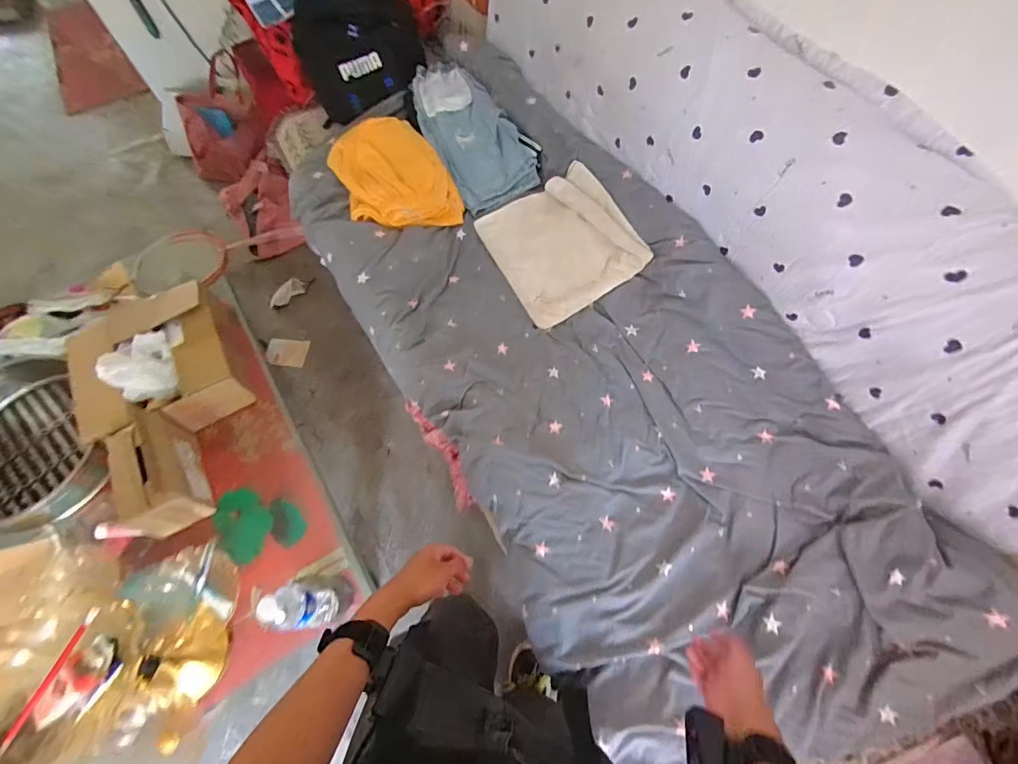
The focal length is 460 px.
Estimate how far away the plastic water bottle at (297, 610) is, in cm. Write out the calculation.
Endpoints: (253, 610), (341, 606)
True size: about 15.4 cm
Apparent size = sqrt((341 - 253)^2 + (610 - 606)^2) = 88 px
Distance = focal length * true size / apparent size = 460 * 15.4 / 88 = 80.5 cm
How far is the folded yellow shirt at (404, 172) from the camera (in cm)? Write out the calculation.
Endpoints: (329, 168), (447, 168)
True size: about 32.1 cm
Apparent size = 447 - 329 = 118 px
Distance = focal length * true size / apparent size = 460 * 32.1 / 118 = 125.1 cm
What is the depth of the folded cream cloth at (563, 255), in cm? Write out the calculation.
Endpoints: (507, 281), (619, 208)
True size: about 33.8 cm
Apparent size = sqrt((619 - 507)^2 + (281 - 208)^2) = 134 px
Distance = focal length * true size / apparent size = 460 * 33.8 / 134 = 116.0 cm
